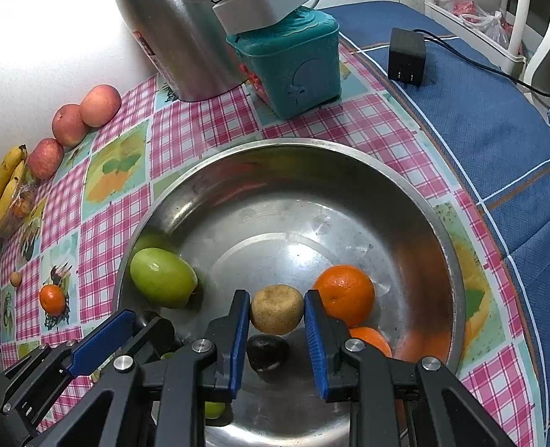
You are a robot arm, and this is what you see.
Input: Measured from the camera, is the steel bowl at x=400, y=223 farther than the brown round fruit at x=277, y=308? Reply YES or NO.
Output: YES
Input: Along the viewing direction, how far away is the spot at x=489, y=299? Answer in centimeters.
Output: 12.6 cm
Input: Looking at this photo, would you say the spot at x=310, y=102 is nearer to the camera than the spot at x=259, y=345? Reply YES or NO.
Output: NO
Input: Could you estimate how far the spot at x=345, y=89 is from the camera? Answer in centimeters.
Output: 22.9 cm
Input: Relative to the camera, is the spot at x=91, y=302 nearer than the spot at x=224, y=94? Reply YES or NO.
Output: YES
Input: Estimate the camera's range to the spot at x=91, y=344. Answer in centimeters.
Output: 10.5 cm
